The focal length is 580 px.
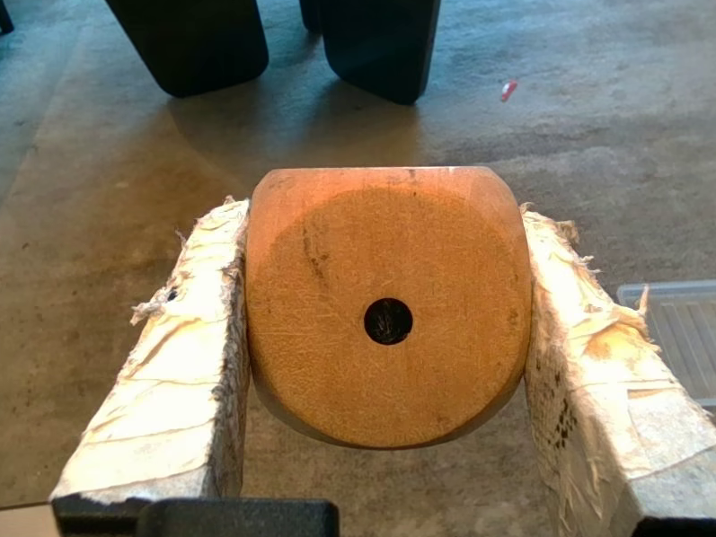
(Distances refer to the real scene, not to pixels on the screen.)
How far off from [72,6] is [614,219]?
1.463m

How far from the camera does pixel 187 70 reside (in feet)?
3.836

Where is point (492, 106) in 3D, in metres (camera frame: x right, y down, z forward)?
(0.254, -0.308, 1.100)

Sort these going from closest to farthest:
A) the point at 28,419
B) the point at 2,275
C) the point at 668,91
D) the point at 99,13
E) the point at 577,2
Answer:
1. the point at 28,419
2. the point at 2,275
3. the point at 668,91
4. the point at 577,2
5. the point at 99,13

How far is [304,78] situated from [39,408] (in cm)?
80.2

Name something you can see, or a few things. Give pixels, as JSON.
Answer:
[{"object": "large rounded die", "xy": [389, 292]}]

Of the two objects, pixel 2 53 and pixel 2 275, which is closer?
pixel 2 275

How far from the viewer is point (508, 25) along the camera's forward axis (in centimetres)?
126.3

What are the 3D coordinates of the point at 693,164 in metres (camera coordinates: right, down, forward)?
(0.552, -0.171, 0.968)

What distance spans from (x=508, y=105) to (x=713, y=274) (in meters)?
0.466

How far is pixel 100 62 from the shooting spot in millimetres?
1327

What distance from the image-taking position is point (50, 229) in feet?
3.298

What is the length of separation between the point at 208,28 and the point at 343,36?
0.870ft

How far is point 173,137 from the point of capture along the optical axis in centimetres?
113.0

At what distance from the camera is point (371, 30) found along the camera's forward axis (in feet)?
3.455

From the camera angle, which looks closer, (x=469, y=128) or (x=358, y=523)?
(x=358, y=523)

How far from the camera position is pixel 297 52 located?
4.182 feet

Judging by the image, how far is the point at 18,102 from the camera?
4.130ft
